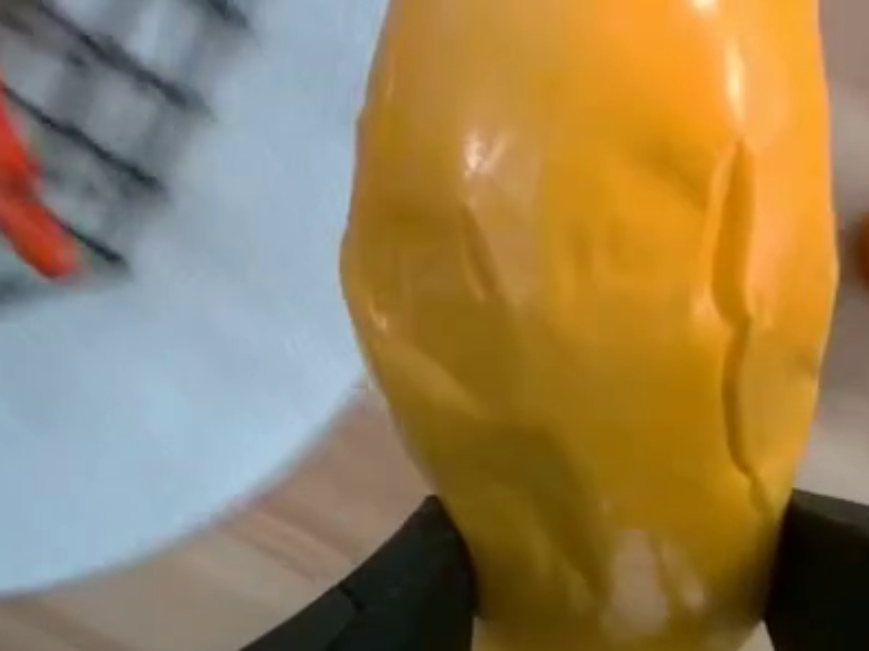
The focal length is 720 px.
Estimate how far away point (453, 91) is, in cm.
7.0
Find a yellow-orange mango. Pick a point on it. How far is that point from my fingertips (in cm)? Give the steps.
Where the fingertips would meet: at (607, 521), depth ≈ 10.9 cm
Yellow-orange mango: at (581, 332), depth ≈ 7.4 cm
Ahead = object depth - fingertip depth = 7.4 - 10.9 = -3.5 cm
Right of the fingertips ≈ -0.6 cm
Down from the fingertips ≈ -2.5 cm
Distance = √(ahead² + right² + down²) = √((-3.5)² + (-0.6)² + (-2.5)²) = 4.3 cm
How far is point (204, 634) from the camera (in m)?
0.237
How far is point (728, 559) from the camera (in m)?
0.090
